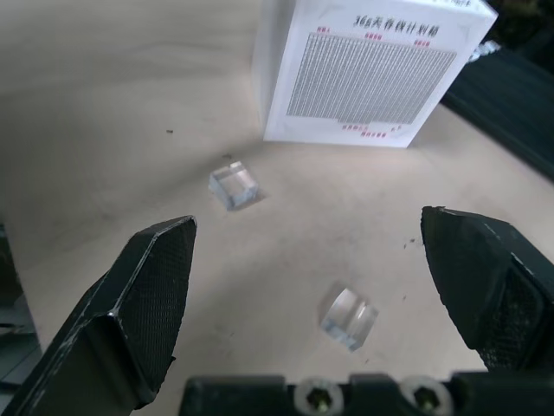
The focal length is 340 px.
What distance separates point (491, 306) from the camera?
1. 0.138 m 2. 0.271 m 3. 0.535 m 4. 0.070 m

4

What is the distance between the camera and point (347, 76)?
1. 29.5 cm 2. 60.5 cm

1

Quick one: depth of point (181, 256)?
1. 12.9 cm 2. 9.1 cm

2

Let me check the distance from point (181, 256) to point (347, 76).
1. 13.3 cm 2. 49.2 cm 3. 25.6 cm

3

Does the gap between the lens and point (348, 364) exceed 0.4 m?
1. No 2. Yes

1

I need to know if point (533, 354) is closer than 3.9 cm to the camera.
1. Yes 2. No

2

